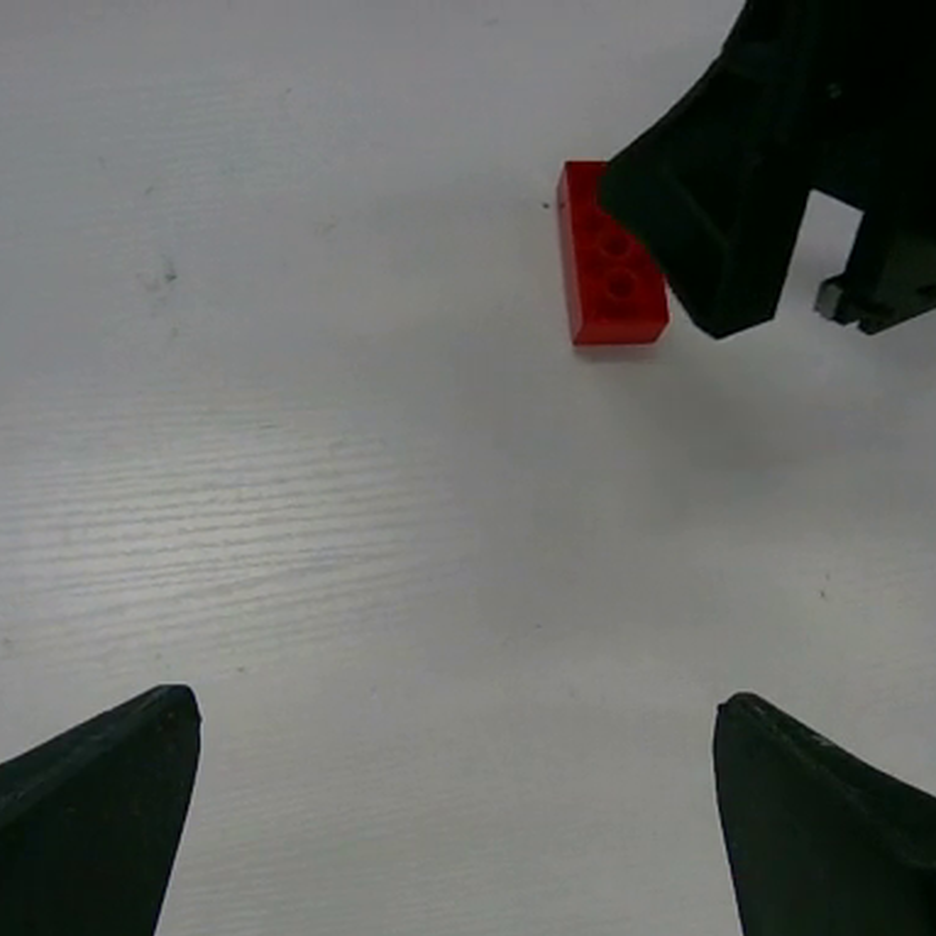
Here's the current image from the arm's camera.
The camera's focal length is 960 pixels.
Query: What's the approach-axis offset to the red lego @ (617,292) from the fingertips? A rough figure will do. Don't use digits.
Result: Two hundred eighteen millimetres.
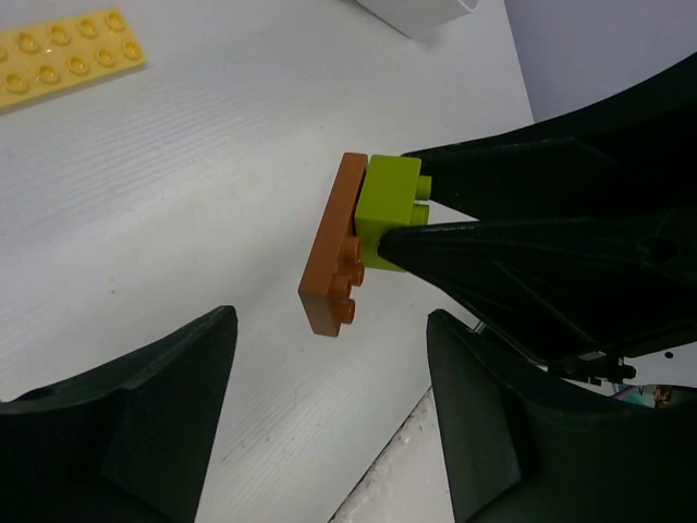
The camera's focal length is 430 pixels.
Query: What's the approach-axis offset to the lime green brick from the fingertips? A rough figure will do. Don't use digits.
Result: Thirty-seven millimetres.
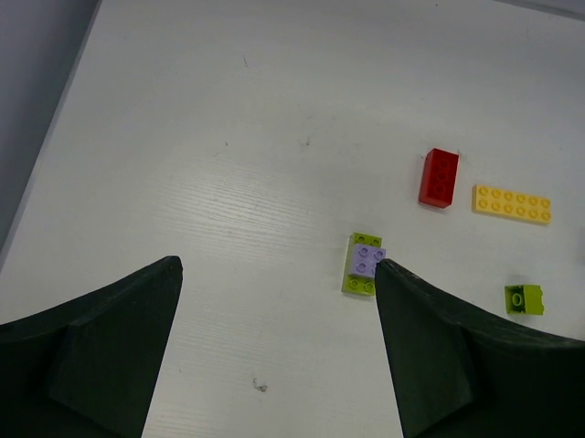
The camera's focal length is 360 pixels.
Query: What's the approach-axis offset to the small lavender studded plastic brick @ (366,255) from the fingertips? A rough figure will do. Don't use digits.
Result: One hundred twenty-four millimetres.
